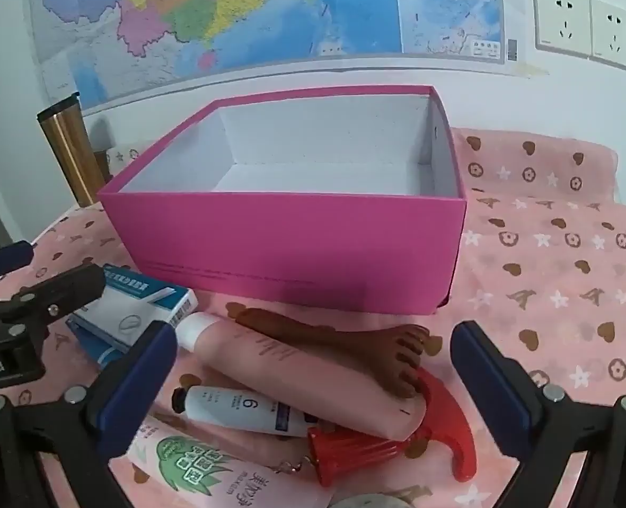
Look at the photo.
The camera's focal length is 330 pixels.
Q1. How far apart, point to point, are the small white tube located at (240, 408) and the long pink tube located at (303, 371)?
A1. 4.6cm

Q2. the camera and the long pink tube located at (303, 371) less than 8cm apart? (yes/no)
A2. No

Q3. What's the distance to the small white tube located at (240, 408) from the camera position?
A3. 17.7cm

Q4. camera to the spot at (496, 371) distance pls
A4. 7.8cm

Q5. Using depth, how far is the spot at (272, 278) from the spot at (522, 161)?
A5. 34.4cm

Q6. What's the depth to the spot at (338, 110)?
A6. 37.4cm

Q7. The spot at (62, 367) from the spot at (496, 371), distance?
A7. 32.2cm

